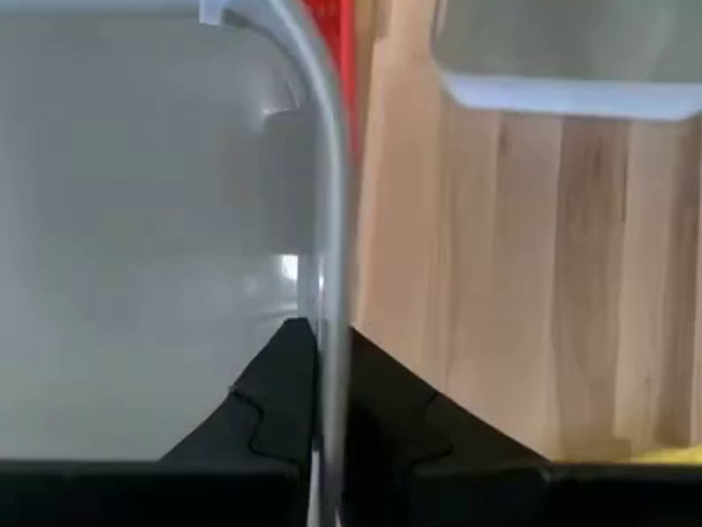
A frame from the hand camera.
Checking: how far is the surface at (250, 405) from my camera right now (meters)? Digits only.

0.070

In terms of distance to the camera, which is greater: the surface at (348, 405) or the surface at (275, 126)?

surface at (275, 126)

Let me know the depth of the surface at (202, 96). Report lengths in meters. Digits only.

0.139

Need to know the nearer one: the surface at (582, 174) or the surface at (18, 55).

surface at (18, 55)

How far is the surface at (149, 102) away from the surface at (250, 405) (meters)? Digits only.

0.098

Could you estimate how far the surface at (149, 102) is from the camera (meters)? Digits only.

0.139

